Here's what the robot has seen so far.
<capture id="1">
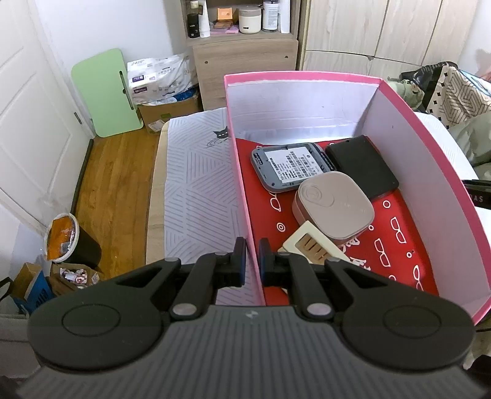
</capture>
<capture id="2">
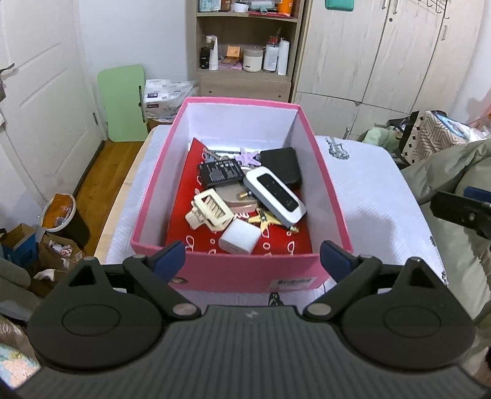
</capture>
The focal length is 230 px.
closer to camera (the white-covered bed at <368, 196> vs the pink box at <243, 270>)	pink box
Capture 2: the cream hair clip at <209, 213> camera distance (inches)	12.2
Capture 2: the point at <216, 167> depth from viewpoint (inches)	14.4
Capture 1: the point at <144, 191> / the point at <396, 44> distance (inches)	61.6
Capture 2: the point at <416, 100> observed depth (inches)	41.4
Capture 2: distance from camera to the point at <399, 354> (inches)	1.4
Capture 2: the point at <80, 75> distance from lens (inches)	44.2
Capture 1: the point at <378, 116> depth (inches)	10.9
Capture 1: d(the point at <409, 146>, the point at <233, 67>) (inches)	36.3
